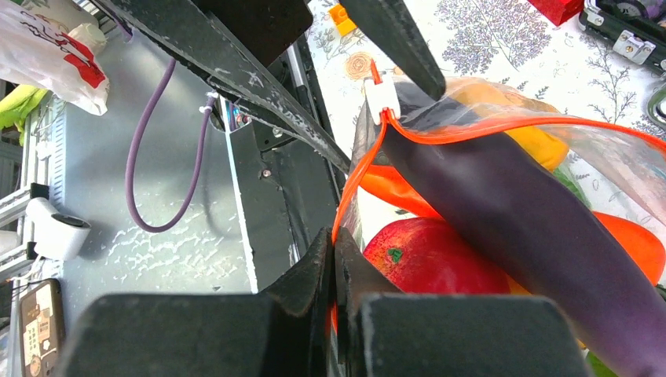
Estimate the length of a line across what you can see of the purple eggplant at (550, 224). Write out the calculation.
True size: about 3.9 cm
Edges: (508, 273), (575, 197)
Size in the image = sqrt((575 - 508)^2 + (273 - 197)^2) = 101 px
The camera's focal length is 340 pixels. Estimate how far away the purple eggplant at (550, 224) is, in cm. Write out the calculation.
Depth = focal length * true size / size in the image = 340 * 3.9 / 101 = 13.1 cm
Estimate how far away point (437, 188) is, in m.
0.134
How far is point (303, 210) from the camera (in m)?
0.399
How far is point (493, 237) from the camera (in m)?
0.131
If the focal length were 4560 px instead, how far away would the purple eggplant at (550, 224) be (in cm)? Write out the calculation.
Depth = focal length * true size / size in the image = 4560 * 3.9 / 101 = 176.1 cm
